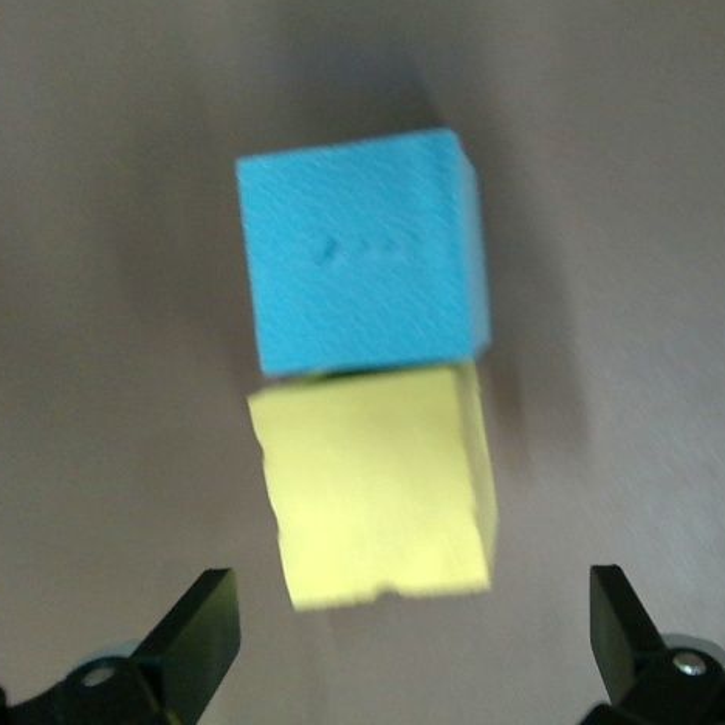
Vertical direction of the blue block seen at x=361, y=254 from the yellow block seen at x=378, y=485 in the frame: up
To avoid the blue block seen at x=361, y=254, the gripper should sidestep right.
